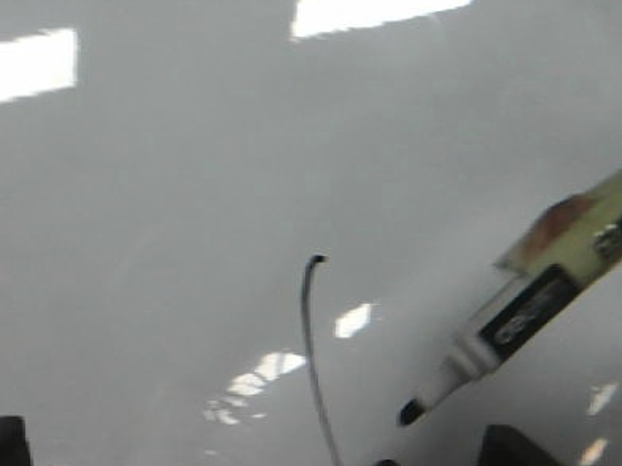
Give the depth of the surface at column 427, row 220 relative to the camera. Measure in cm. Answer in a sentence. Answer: The surface at column 427, row 220 is at a depth of 37.5 centimetres.
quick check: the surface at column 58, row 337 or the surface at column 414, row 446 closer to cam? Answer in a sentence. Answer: Of the surface at column 58, row 337 and the surface at column 414, row 446, nearest the camera position is the surface at column 58, row 337.
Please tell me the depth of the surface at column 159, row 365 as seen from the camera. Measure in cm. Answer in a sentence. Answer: The range from the camera to the surface at column 159, row 365 is 27.1 centimetres.
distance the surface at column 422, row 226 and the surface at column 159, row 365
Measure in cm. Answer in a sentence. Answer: distance from the surface at column 422, row 226 to the surface at column 159, row 365 is roughly 15.3 centimetres
